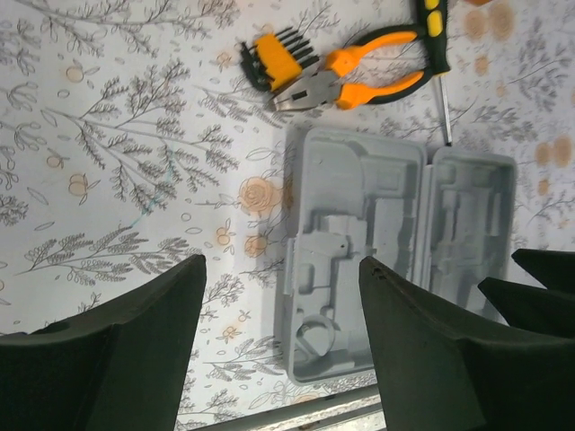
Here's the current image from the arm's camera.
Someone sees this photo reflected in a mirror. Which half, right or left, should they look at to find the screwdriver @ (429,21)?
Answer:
left
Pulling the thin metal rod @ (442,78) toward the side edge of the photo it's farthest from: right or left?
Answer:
left
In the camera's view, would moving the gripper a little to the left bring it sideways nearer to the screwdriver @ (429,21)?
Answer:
no
